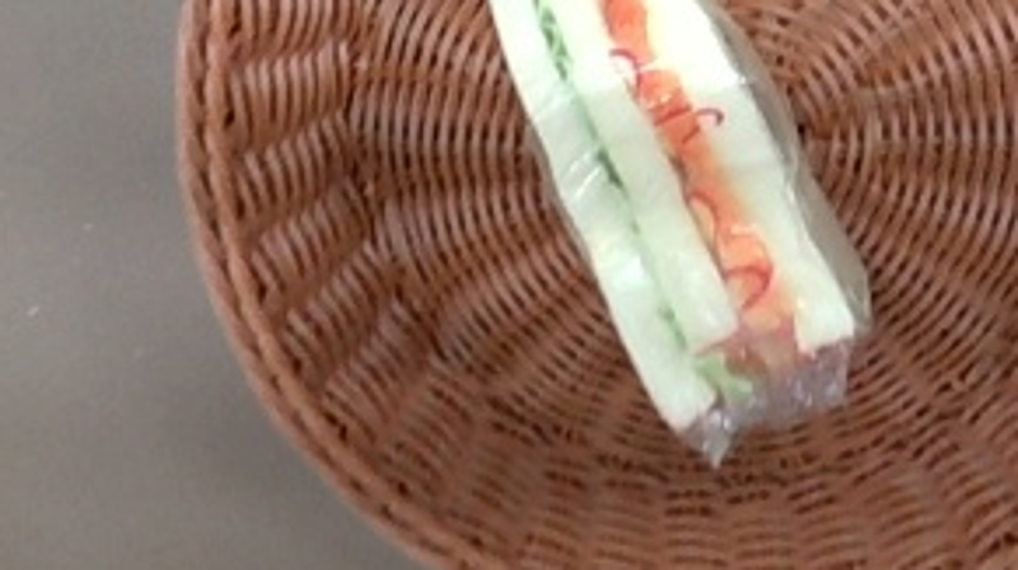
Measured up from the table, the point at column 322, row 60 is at 0.9 in.
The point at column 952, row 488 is 1.2 in above the table.
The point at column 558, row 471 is 0.7 in above the table.
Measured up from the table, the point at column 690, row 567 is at 1.4 in.
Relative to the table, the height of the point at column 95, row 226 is 0.0 in.
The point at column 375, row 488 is 2.2 in above the table.
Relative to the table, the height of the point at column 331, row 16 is 0.9 in.
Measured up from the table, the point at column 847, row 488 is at 0.7 in.
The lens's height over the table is 15.8 in.
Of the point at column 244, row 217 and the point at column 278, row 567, the point at column 244, row 217 is higher.
